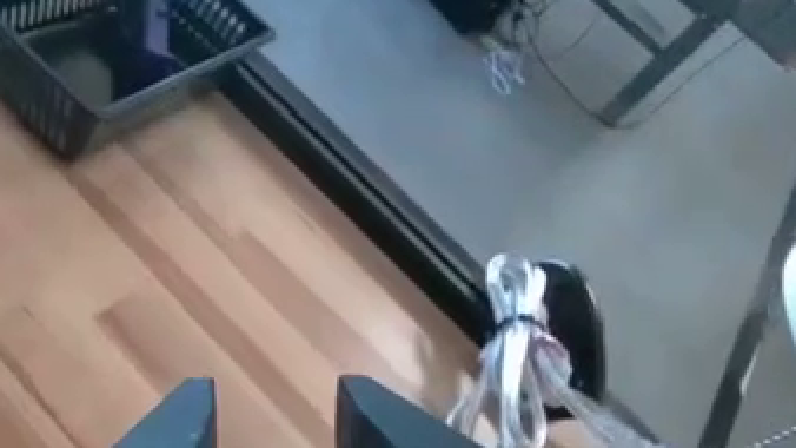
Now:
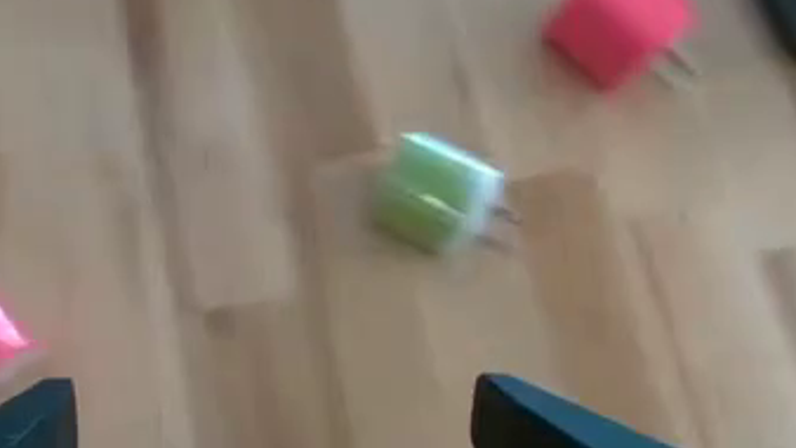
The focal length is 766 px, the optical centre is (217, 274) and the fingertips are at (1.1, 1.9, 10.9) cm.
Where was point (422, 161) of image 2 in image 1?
out of view
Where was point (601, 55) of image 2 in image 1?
out of view
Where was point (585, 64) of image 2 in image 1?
out of view
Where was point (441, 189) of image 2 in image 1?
out of view
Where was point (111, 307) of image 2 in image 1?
out of view
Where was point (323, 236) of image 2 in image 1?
out of view
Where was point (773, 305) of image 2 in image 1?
[123, 351]
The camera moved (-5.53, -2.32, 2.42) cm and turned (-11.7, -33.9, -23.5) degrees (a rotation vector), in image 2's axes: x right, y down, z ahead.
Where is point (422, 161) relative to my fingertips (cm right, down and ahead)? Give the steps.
Same point in image 1: out of view, so can't triangulate
Depth ≈ 25.7 cm
Right of the camera = (x − centre x) × depth ÷ focal length = (422 − 217) × 25.7 ÷ 766 = 6.9 cm
Down from the camera = (y − centre y) × depth ÷ focal length = (161 − 274) × 25.7 ÷ 766 = -3.8 cm
From the fingertips = (right, down, depth) − fingertips = (6.9, -3.8, 25.7) − (1.1, 1.9, 10.9) = (5.8, -5.7, 14.8) cm
Would closing now pinch that exact spot? no
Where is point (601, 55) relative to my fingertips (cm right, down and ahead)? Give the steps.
Same point in image 1: out of view, so can't triangulate
Depth ≈ 28.9 cm
Right of the camera = (x − centre x) × depth ÷ focal length = (601 − 217) × 28.9 ÷ 766 = 14.5 cm
Down from the camera = (y − centre y) × depth ÷ focal length = (55 − 274) × 28.9 ÷ 766 = -8.3 cm
From the fingertips = (right, down, depth) − fingertips = (14.5, -8.3, 28.9) − (1.1, 1.9, 10.9) = (13.4, -10.2, 18.0) cm
Would closing now pinch that exact spot? no
